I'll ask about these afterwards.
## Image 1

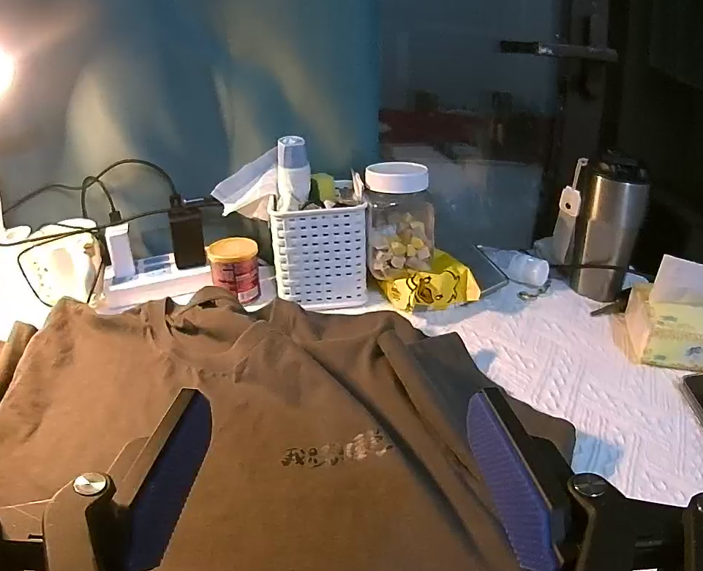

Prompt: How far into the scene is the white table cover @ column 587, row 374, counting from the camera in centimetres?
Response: About 37.2 centimetres

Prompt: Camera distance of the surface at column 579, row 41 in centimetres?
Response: About 48.2 centimetres

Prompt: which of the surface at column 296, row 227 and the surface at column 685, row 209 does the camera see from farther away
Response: The surface at column 685, row 209

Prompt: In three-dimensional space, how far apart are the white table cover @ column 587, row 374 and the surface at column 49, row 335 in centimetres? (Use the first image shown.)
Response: About 51.8 centimetres

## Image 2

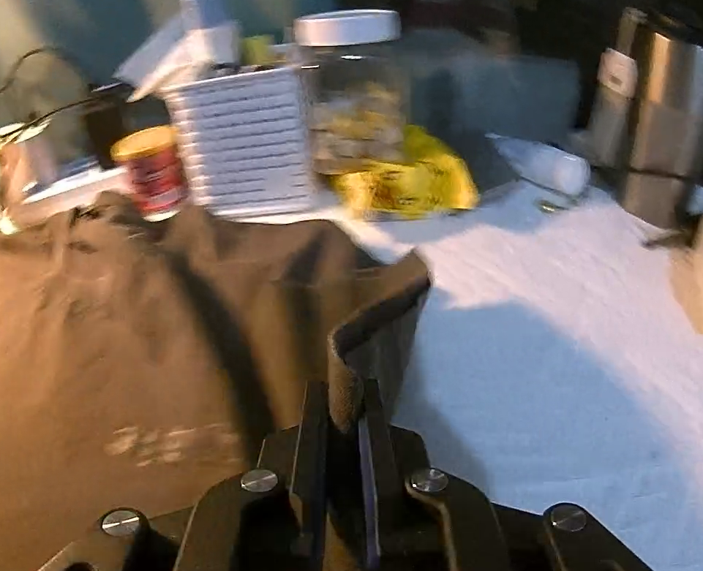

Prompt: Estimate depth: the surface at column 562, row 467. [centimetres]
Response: About 17.4 centimetres

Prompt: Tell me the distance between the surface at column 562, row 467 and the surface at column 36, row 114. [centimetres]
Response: About 52.3 centimetres

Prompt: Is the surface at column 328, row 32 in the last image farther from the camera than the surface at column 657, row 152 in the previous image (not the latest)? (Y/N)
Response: N

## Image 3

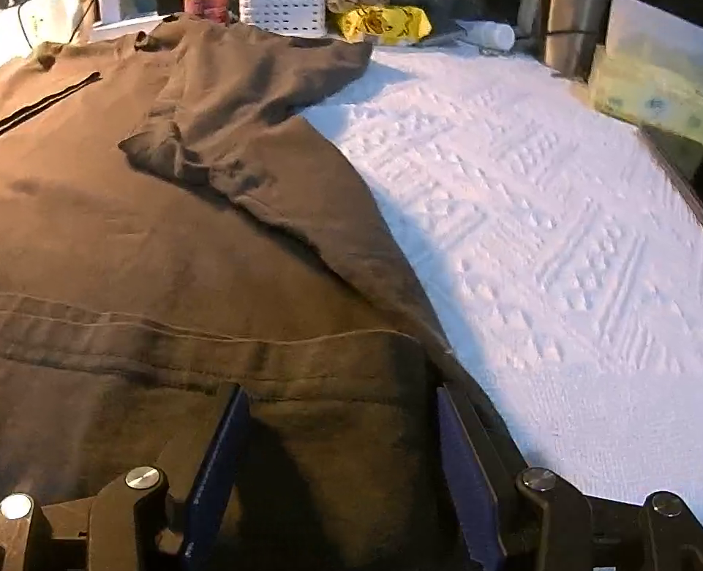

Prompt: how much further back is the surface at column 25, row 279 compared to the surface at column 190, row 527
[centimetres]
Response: About 8.7 centimetres

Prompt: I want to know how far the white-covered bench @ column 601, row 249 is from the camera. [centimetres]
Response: About 19.2 centimetres

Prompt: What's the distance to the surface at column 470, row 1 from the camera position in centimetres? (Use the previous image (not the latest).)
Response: About 40.5 centimetres

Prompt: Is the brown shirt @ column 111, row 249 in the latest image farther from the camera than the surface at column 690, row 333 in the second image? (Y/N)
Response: N

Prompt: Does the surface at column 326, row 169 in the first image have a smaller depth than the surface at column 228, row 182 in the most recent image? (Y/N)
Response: N

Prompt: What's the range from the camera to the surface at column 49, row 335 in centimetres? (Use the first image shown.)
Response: About 37.6 centimetres

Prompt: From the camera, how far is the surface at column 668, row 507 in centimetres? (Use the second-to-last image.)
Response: About 14.8 centimetres

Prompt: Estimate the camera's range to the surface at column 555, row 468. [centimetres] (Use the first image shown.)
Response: About 7.9 centimetres

